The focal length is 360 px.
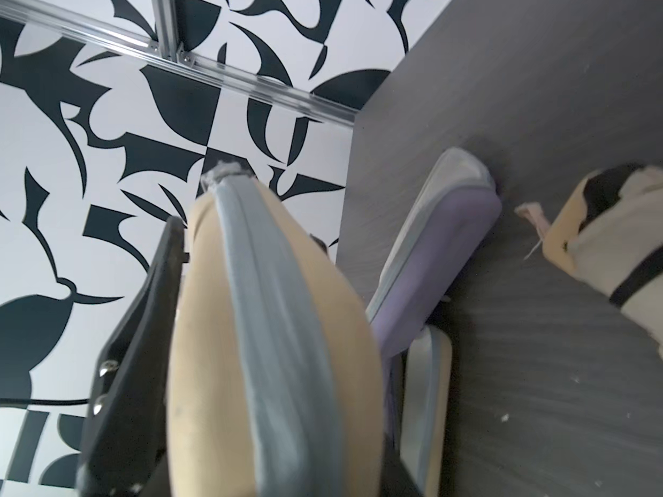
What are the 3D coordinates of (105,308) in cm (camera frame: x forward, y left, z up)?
(58.6, 39.0, -9.6)

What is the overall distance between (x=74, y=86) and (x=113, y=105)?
2.90 inches

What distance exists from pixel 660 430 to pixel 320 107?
0.690m

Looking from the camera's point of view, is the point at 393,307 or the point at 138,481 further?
the point at 393,307

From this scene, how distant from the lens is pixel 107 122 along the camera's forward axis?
624 mm

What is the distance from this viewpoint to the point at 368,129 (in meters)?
0.680

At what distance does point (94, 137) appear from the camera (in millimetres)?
614

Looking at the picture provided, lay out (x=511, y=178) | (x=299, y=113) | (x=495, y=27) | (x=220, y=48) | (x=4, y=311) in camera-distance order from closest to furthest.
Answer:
(x=511, y=178) → (x=495, y=27) → (x=4, y=311) → (x=220, y=48) → (x=299, y=113)

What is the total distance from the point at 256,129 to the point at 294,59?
0.149 meters

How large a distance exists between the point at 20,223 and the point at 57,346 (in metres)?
0.205

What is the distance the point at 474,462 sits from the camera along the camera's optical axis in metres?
0.084

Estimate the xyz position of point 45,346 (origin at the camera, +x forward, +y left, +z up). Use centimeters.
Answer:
(54.8, 46.7, -14.8)

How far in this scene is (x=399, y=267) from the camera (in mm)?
265

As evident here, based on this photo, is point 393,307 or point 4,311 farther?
point 4,311

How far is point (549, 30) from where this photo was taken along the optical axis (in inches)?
12.07

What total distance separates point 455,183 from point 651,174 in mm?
95

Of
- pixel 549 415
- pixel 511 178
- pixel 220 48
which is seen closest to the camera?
pixel 549 415

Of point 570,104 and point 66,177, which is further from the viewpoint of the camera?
point 66,177

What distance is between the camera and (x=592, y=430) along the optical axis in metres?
0.224

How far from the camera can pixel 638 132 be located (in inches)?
8.97

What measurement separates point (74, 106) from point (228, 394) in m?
0.760

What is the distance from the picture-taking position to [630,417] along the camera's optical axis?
20.8 centimetres

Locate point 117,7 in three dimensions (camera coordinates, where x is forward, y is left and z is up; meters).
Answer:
(0.581, 0.382, 0.402)
